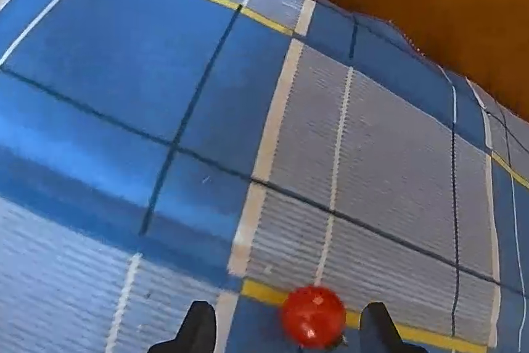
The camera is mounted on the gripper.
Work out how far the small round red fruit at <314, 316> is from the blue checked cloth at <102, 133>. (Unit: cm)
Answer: Best guess: 11.4 centimetres.
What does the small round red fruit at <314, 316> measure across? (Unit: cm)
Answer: About 2.6 centimetres, judging by the image.
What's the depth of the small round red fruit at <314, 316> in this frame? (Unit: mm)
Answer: Estimated at 144 millimetres.
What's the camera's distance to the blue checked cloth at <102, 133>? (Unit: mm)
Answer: It's about 142 millimetres away.
